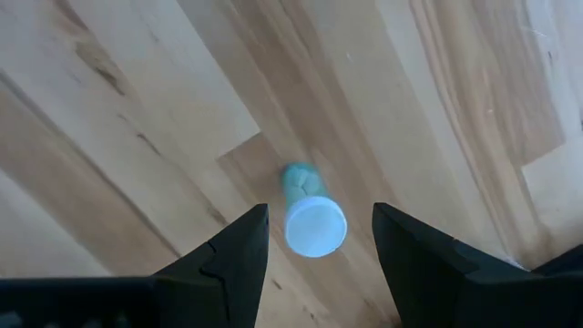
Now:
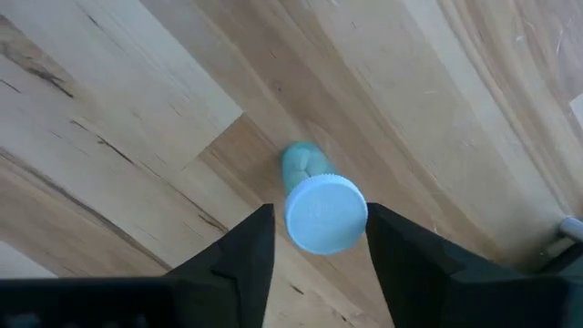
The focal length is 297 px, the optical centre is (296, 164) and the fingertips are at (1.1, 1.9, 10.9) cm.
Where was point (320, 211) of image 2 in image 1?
[314, 224]
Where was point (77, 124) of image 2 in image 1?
[124, 118]
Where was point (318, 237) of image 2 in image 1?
[306, 244]
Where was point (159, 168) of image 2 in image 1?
[183, 164]
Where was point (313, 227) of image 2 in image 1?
[304, 236]
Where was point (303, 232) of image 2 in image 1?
[296, 239]
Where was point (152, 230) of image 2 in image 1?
[166, 214]
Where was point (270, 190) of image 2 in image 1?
[269, 197]
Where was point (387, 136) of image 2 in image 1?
[374, 169]
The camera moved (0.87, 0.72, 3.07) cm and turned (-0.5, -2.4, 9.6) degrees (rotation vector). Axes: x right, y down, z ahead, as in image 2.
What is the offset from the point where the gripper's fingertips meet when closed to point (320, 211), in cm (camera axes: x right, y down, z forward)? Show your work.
In image 1: (314, 224)
Lens distortion: small
Corrected for the turn = (314, 224) rotated by (0.5, 2.4, -9.6) degrees = (336, 217)
Disparity in x = 336 − 320 = 16 px
Pixels from centre = 336 − 296 = 40 px
Depth = (focal length × move right − pixels from centre × move ahead) ÷ disparity = (297 × 0.87 − 40 × 3.07) ÷ 16 = (258.39 − 122.8) ÷ 16 = 135.59 ÷ 16 = 8.5 cm
Right of the camera = (x − centre x) × depth ÷ focal length = (320 − 296) × 8.5 ÷ 297 = 0.7 cm
Down from the camera = (y − centre y) × depth ÷ focal length = (211 − 164) × 8.5 ÷ 297 = 1.3 cm
Offset = (right, down, depth) − fingertips = (0.7, 1.3, 8.5) − (1.1, 1.9, 10.9) = (-0.4, -0.6, -2.4) cm
Would closing now pinch that exact spot? maybe
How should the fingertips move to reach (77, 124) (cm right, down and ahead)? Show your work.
In image 1: (124, 118)
Lens distortion: small
Corrected for the turn = (124, 118) rotated by (0.5, 2.4, -9.6) degrees = (135, 144)
Disparity in x = 135 − 77 = 58 px
Pixels from centre = 135 − 296 = -161 px
Depth = (focal length × move right − pixels from centre × move ahead) ÷ disparity = (297 × 0.87 − (-161) × 3.07) ÷ 58 = (258.39 − (-494.27)) ÷ 58 = 752.66 ÷ 58 = 13.0 cm
Right of the camera ≈ -9.8 cm
Down from the camera ≈ -1.8 cm
Offset = (right, down, depth) − fingertips = (-9.8, -1.8, 13.0) − (1.1, 1.9, 10.9) = (-10.9, -3.7, 2.1) cm
Would closing now pinch that exact spot? no
